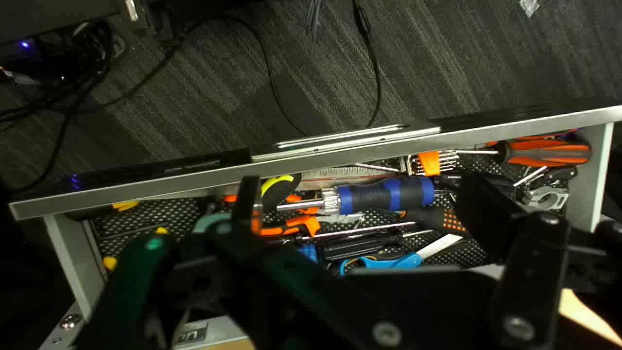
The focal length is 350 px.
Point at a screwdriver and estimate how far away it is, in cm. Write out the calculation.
Pixel: (398, 193)
Edges: (278, 206), (434, 190)
Size in the image = √((434 - 278)² + (206 - 190)²) = 157 px
True size ≈ 18.5 cm
Depth = focal length × true size / size in the image = 350 × 18.5 / 157 = 41.2 cm
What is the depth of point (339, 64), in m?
1.241
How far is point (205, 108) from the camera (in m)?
1.231
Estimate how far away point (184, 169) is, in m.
0.374
